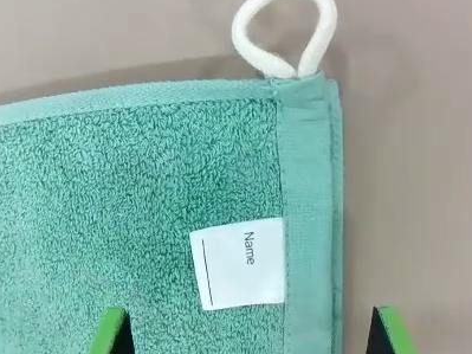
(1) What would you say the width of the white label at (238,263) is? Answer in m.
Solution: 0.032
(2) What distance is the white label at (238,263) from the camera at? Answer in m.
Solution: 0.149
